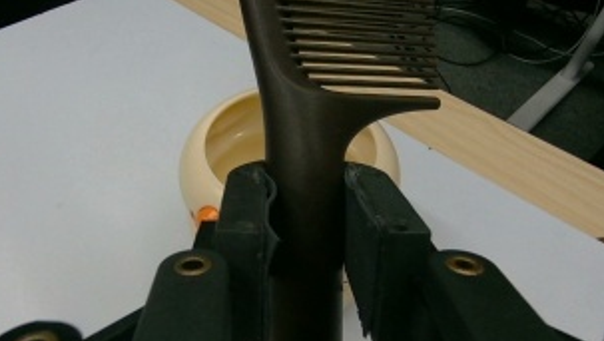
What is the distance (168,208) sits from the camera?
0.29 m

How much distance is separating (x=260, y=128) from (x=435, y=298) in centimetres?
18.2

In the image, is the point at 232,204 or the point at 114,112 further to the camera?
the point at 114,112

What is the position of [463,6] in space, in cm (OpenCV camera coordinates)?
(64.4, -65.6, 179.0)

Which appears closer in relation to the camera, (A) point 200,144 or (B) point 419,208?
(A) point 200,144

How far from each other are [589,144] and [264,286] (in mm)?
1500

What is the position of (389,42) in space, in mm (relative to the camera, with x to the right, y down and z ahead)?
(19, -29, 99)

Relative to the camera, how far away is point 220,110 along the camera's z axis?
8.20 inches

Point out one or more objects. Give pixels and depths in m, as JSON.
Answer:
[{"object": "dark comb", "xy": [315, 104], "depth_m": 0.091}]

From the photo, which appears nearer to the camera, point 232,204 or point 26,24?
point 232,204

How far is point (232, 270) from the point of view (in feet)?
0.24

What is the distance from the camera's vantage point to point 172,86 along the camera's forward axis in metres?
0.37

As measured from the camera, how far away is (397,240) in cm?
7.3

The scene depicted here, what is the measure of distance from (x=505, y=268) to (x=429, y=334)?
22.7 centimetres

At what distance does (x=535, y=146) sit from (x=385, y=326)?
1.160 feet

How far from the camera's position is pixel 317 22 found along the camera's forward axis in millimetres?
97

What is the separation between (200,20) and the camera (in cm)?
44.9

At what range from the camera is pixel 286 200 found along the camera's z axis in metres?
0.10
